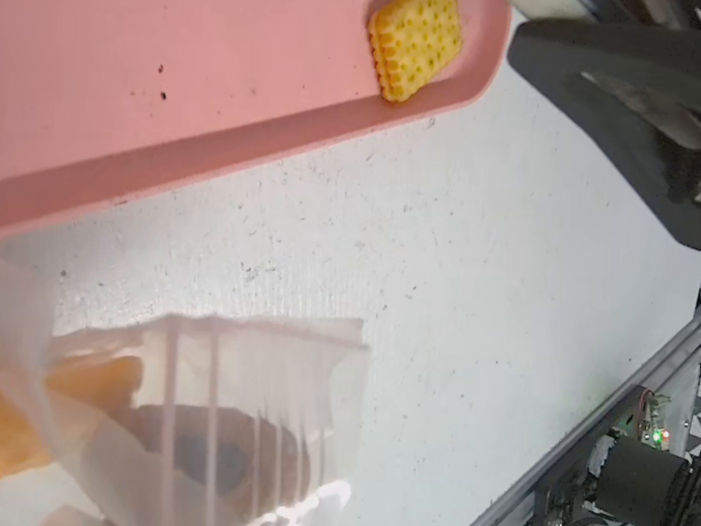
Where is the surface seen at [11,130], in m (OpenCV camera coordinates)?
(-0.086, -0.031, 0.148)

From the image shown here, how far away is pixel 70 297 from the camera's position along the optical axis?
0.170m

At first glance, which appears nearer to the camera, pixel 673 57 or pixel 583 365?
pixel 673 57

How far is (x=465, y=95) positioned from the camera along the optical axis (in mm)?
286

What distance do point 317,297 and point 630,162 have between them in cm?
12.0

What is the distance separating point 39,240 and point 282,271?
97 millimetres

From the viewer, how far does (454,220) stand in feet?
1.063

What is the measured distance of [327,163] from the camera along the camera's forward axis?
9.58 inches

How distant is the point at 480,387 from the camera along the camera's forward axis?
1.270 feet

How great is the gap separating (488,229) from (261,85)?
183 mm

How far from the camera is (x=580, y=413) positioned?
20.65 inches

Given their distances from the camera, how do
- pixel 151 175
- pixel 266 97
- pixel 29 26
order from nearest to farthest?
pixel 29 26 < pixel 151 175 < pixel 266 97

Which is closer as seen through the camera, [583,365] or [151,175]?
[151,175]

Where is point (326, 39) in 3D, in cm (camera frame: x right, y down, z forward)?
(-0.9, -7.5, 22.5)

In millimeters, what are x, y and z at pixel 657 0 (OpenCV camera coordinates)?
(81, -67, 184)

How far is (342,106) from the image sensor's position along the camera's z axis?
237 mm

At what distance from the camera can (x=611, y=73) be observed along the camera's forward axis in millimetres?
172

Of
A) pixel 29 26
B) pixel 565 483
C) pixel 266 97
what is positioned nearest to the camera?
pixel 29 26

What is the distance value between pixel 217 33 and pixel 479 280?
21.6 cm

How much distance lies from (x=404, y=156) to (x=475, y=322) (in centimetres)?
12.2

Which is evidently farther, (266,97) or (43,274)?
(266,97)

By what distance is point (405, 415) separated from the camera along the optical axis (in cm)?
32.8
